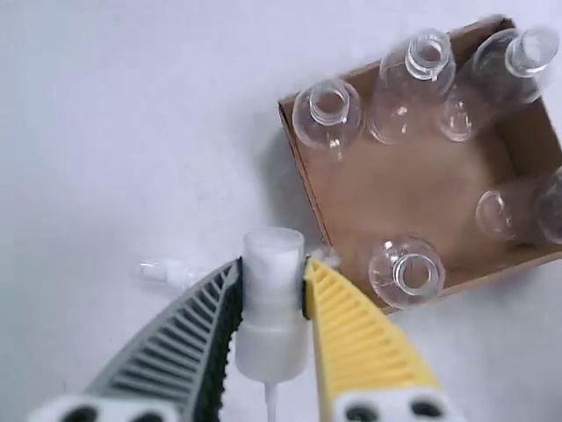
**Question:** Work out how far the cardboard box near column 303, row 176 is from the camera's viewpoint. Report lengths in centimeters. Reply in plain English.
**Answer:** The z-distance from the camera to the cardboard box near column 303, row 176 is 26.4cm.

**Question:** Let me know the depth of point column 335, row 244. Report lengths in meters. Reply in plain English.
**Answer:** In this image, the depth of point column 335, row 244 is roughly 0.302m.

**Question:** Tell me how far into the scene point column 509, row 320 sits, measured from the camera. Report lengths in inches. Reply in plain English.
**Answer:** Seen from the camera, point column 509, row 320 lies at a depth of 11.6in.

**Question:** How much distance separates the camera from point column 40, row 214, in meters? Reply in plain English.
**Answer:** Point column 40, row 214 lies at roughly 0.316m from the camera.

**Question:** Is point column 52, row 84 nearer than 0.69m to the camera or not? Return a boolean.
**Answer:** True

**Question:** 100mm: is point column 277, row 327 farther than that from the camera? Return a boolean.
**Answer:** True

